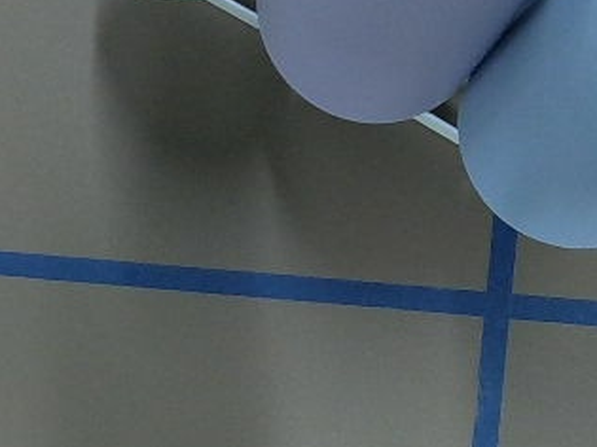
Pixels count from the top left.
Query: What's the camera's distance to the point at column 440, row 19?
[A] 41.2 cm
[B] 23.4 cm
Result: [B]
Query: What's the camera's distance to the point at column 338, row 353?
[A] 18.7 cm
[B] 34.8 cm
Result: [B]
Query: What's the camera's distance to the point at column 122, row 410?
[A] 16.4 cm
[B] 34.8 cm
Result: [B]
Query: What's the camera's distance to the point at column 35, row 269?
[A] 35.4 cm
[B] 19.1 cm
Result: [A]
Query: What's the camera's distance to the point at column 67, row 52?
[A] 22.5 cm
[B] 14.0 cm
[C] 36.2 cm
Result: [C]
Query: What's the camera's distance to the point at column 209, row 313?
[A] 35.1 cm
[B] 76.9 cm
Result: [A]
